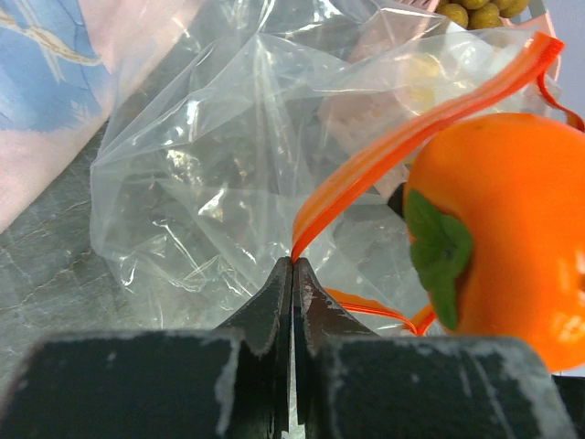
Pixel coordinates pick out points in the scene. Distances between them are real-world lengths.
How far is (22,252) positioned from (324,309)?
0.495ft

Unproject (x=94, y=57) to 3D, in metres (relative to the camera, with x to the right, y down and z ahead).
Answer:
(-0.101, -0.081, 0.176)

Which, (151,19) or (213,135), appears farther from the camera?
(213,135)

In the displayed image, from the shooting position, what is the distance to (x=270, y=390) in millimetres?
52

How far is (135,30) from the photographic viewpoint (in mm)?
183

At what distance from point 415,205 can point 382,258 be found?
0.654 ft

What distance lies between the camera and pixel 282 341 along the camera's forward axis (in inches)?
2.96

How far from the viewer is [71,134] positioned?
0.170 meters

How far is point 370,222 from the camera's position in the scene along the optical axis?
318 millimetres

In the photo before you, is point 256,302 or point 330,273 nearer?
point 256,302

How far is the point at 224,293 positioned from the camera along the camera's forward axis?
22.6cm

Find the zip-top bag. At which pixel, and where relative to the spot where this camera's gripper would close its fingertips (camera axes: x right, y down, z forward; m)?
[202, 165], offset (-0.056, -0.052, 0.070)

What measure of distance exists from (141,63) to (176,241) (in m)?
0.099

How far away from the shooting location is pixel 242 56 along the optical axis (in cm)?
23.1

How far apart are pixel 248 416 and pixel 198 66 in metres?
0.214

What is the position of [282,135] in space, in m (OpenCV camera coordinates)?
(-0.010, -0.058, 0.248)

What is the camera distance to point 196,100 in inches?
8.46

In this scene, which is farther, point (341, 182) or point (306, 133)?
point (306, 133)

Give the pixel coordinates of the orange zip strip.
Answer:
(402, 137)
